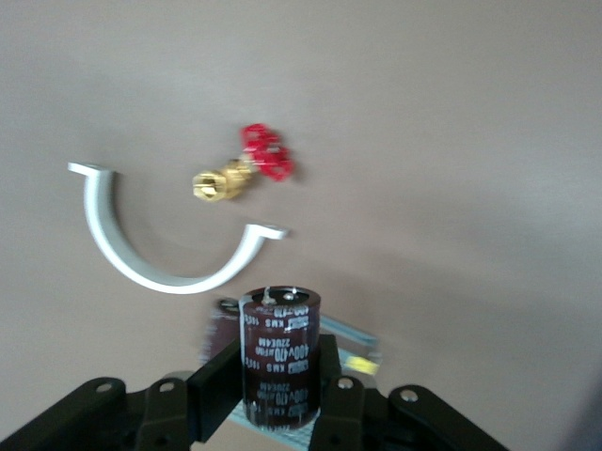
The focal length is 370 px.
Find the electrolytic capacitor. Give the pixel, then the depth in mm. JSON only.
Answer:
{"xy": [279, 355], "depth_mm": 126}

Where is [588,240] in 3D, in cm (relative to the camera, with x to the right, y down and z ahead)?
(23.0, 0.9, 29.2)

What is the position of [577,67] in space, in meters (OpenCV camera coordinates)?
(0.203, -0.121, 0.269)

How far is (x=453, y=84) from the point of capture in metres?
0.284

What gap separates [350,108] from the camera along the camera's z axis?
0.980 ft

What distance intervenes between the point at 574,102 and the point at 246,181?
0.266 meters

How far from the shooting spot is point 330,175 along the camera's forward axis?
31.2 centimetres

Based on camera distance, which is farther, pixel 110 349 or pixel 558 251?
pixel 110 349

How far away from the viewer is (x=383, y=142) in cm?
30.0

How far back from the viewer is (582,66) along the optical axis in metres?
0.269

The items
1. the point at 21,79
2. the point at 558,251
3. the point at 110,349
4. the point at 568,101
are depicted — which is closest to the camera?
the point at 568,101

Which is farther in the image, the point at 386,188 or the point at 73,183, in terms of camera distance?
the point at 73,183

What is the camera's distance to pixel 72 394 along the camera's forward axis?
4.20 inches

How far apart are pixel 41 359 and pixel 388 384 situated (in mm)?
372

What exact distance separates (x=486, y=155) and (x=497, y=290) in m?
0.115

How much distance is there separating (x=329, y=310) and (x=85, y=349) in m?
0.268

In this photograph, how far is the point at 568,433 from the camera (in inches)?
12.84

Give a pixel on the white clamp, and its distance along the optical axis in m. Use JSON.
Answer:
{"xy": [132, 264], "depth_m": 0.342}

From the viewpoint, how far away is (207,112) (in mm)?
317
